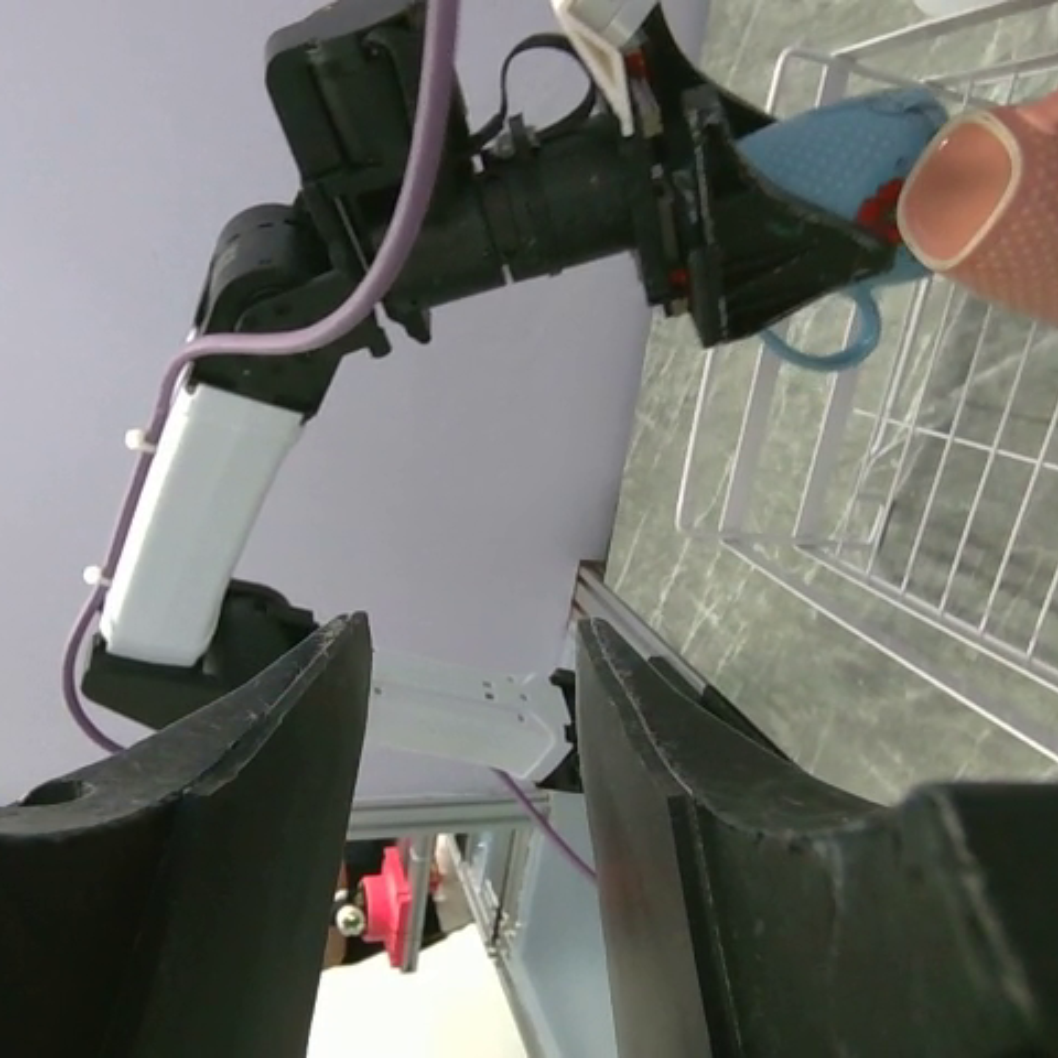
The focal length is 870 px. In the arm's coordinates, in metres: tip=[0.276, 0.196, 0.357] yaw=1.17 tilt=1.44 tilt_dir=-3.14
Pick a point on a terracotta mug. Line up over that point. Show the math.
Terracotta mug: pixel (1015, 199)
Spot straight below the gripper: right of the image
Offset right in the image ≈ -0.036 m
Offset up in the image ≈ 0.154 m
Image right, in the arm's axes = (cos(yaw), sin(yaw)) = (cos(1.17), sin(1.17)) = (0.390, 0.921)
Image up, in the arm's axes = (-sin(yaw), cos(yaw)) = (-0.921, 0.390)
Move = offset right * image right + offset up * image up = -0.036 * (0.390, 0.921) + 0.154 * (-0.921, 0.390) = (-0.156, 0.027) m
New position = tip + move = (0.276, 0.196) + (-0.156, 0.027) = (0.120, 0.223) m
Length of the move = sqrt((-0.156)^2 + 0.027^2) = 0.158 m
Lined up before moving (within 0.02 m)? 0.158 >= 0.02, so no
